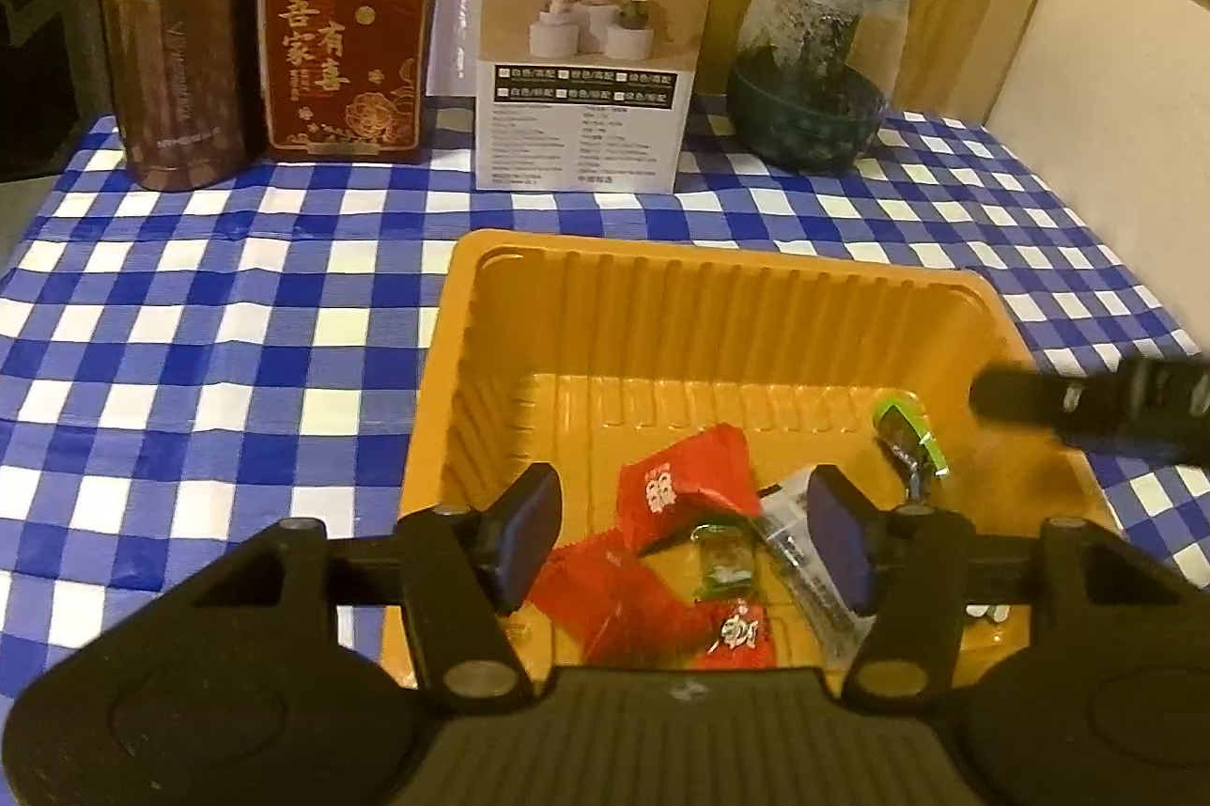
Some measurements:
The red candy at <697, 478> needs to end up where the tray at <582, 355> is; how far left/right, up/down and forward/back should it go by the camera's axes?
5.4 cm to the left, then 4.3 cm up, then 7.1 cm forward

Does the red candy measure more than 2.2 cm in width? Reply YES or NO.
YES

